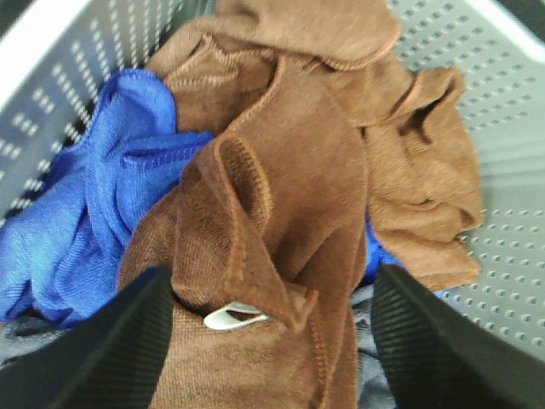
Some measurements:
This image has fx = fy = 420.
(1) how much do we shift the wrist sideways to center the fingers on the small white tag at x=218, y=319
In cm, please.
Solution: Left by 1.9 centimeters.
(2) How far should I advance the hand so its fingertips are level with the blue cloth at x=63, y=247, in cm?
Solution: 7.2 centimeters.
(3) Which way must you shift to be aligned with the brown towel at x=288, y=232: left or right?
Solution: Right.
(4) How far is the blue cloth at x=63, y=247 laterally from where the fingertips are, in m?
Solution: Left by 0.094 meters.
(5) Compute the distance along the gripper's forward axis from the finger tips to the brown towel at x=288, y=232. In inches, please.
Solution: 3.5 inches.
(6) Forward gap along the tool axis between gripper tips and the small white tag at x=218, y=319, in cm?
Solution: 3.1 centimeters.
